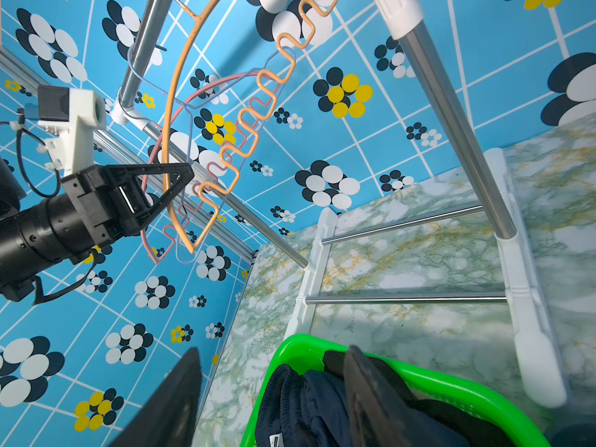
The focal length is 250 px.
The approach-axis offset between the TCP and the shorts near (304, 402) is 0.143 m.
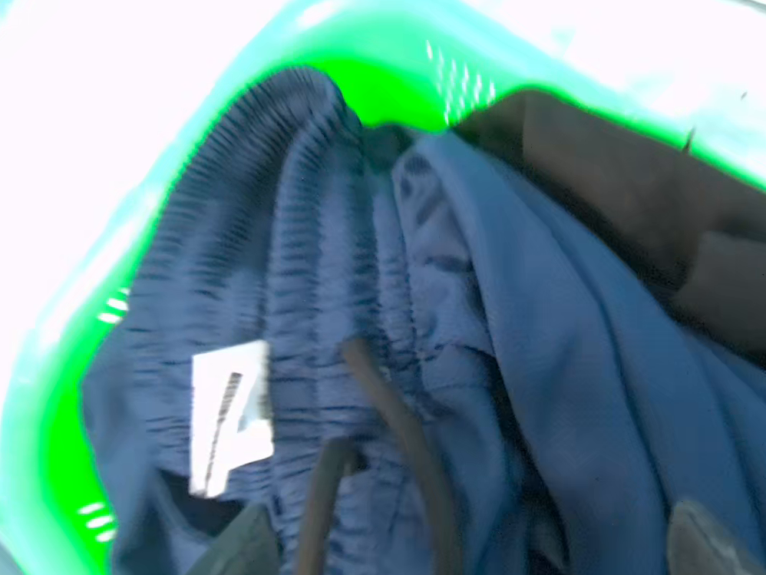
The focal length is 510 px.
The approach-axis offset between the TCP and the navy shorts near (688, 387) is 0.034 m.
